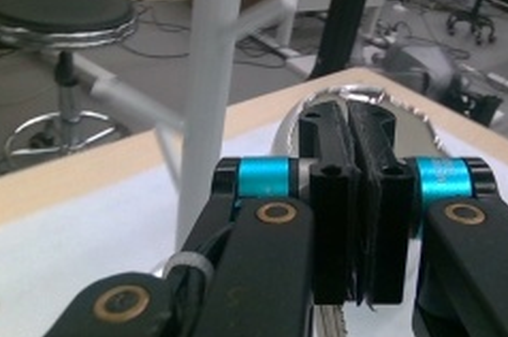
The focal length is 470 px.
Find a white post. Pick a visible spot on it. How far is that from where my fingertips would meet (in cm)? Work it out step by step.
Where the fingertips would meet: pixel (340, 169), depth ≈ 11.4 cm
White post: pixel (208, 90), depth ≈ 21.8 cm
Forward = object depth - fingertip depth = 21.8 - 11.4 = 10.4 cm
Right of the fingertips ≈ -5.3 cm
Down from the fingertips ≈ -3.0 cm
Straight-line distance = sqrt(forward^2 + right^2 + down^2) = sqrt(10.4^2 + (-5.3)^2 + (-3.0)^2) = 12.1 cm
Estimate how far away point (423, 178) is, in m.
0.09
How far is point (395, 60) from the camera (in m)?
2.09
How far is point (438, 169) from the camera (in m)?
0.09
